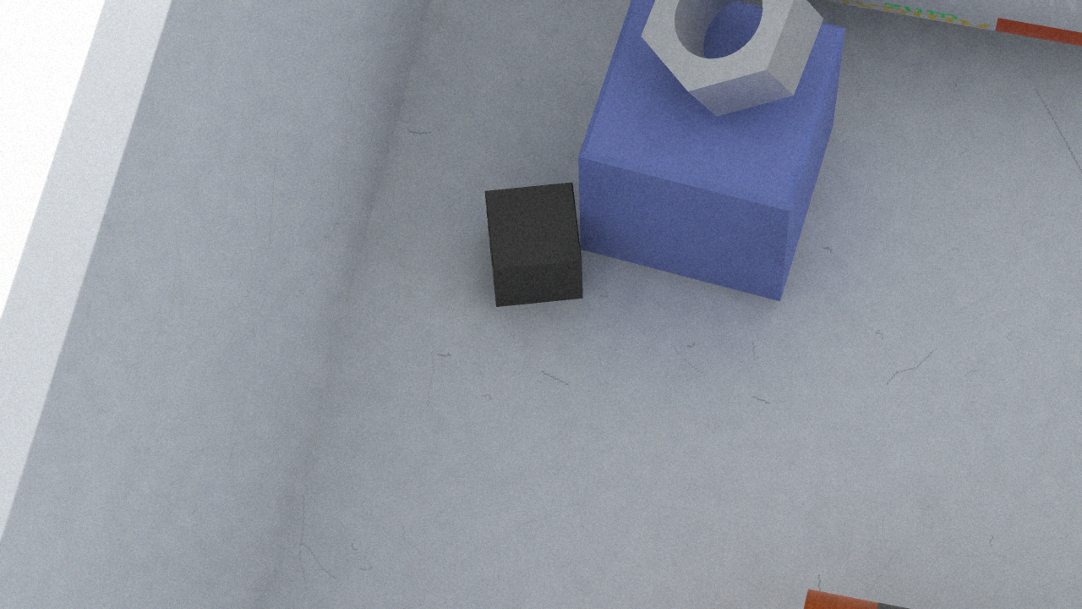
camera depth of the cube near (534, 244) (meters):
0.720
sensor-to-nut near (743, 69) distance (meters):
0.680
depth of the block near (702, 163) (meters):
0.696
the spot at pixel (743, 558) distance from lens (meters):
0.707
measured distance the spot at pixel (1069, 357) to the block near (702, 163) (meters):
0.102
